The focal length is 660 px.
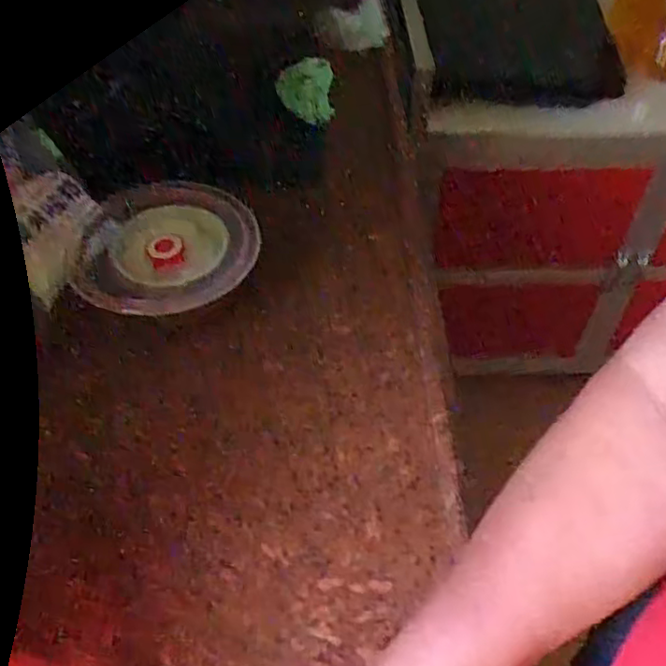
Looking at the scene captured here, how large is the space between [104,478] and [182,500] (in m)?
0.056

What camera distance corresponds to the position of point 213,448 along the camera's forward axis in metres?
0.486

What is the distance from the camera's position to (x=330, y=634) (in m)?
0.401

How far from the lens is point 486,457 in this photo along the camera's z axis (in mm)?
471

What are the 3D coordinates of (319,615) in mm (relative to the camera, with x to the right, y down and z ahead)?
(-8, 174, 409)

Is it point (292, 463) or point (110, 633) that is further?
point (292, 463)

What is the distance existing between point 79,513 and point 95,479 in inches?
1.05

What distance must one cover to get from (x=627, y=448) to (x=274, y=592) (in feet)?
0.784

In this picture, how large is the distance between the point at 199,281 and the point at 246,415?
0.352 feet

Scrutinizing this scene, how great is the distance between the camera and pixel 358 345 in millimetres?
544

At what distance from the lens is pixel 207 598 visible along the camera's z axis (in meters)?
0.417

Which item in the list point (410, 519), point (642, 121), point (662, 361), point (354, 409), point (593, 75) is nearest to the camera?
point (662, 361)

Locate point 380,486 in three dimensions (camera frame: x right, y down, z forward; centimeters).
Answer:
(3.3, 10.8, 46.3)

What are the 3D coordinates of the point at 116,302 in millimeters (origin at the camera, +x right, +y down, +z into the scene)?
(-156, -22, 478)

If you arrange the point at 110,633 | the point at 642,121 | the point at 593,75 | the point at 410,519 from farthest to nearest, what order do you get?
the point at 642,121, the point at 593,75, the point at 410,519, the point at 110,633

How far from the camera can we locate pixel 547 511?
29.4cm

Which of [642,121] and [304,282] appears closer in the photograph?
[304,282]

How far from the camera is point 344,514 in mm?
451

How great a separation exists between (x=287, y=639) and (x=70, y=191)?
0.395 metres

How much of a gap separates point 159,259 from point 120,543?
0.666 ft

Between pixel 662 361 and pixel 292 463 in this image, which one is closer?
pixel 662 361

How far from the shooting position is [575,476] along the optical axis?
0.968ft

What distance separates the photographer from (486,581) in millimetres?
299
